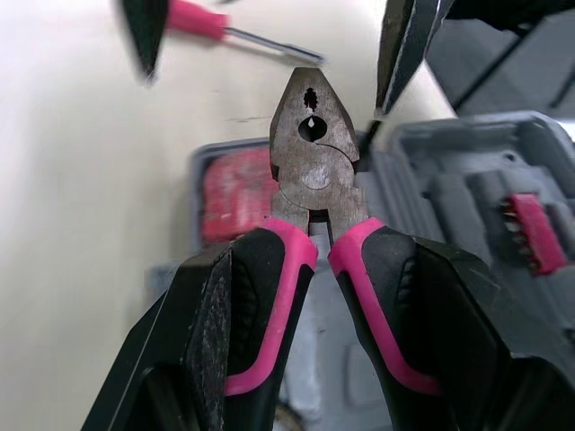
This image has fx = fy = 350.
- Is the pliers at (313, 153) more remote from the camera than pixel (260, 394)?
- Yes
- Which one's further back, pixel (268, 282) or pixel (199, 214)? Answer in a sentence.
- Pixel (199, 214) is further away.
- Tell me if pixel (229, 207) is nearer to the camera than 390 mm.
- Yes
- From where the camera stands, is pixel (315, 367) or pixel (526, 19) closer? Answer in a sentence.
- Pixel (315, 367) is closer.
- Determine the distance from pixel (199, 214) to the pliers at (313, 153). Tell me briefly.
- Estimated: 118 mm.
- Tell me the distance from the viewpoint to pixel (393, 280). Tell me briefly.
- Approximately 74 mm.
